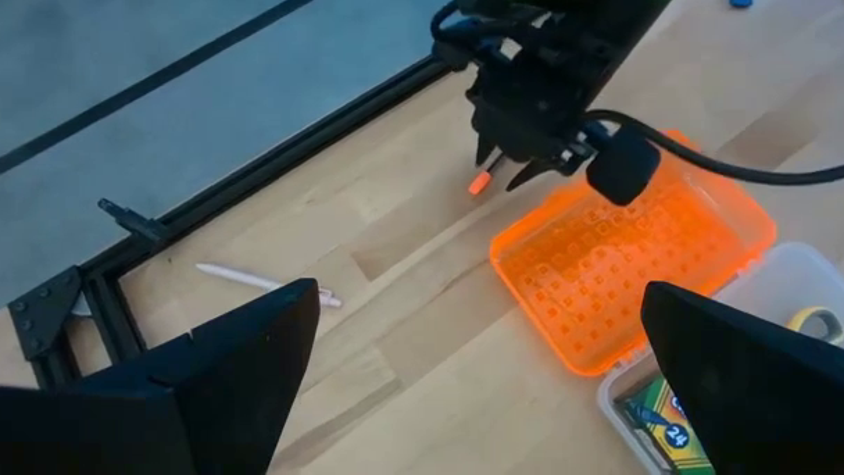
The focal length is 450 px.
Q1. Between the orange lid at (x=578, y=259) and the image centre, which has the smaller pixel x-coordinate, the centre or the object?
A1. the centre

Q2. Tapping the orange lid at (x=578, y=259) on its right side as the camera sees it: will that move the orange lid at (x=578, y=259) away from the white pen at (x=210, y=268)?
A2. no

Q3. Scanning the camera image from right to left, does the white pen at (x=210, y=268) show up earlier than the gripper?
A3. no

